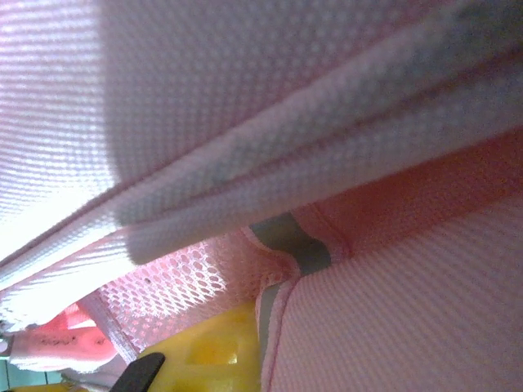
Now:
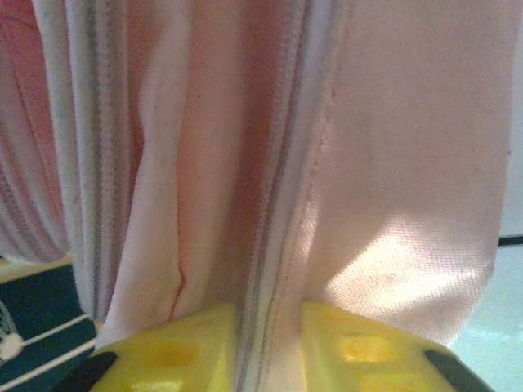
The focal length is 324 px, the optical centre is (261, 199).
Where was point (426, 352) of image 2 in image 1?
on the gripper
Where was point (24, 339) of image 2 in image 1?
out of view
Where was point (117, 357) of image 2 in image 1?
on the gripper
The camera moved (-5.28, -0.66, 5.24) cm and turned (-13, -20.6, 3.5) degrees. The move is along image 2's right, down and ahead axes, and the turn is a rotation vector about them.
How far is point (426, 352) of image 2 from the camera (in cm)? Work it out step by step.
Same point in image 1: it moves with the camera, so can't triangulate
Depth ≈ 6.2 cm
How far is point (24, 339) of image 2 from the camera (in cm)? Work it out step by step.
Same point in image 1: out of view, so can't triangulate
Depth ≈ 58.3 cm
